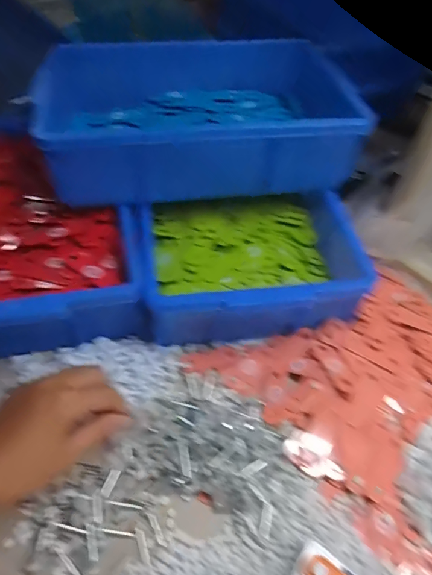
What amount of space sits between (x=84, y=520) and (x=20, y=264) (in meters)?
0.273

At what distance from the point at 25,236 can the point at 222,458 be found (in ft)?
1.080

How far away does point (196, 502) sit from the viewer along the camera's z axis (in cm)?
38.5

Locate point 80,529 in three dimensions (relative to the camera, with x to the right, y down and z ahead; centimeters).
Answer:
(-11.5, 20.5, 36.3)

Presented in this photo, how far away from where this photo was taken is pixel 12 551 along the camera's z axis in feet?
1.151

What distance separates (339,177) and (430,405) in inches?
11.02

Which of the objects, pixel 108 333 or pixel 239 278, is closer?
pixel 108 333

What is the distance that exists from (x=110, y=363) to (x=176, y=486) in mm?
145

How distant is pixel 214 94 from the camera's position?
0.619 metres

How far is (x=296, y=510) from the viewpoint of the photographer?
0.380m

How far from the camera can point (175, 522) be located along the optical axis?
376 millimetres

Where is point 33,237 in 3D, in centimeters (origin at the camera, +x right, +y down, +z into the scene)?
(-21.2, -5.8, 49.7)

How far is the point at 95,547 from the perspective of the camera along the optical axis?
35.8 centimetres

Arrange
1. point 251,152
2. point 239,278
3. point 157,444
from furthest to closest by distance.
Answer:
point 239,278
point 251,152
point 157,444

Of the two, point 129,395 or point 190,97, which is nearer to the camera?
point 129,395

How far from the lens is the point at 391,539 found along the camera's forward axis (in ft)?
1.230

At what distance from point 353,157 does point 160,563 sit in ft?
1.522

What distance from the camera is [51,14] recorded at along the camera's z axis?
1.058 m

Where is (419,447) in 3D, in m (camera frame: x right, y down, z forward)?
(0.196, 0.154, 0.413)

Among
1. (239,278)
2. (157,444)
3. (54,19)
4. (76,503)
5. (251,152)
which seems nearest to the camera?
(76,503)

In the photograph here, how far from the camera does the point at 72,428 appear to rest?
1.130 ft

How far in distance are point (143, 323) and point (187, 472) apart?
0.158 m

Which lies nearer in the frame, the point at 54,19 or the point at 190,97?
the point at 190,97
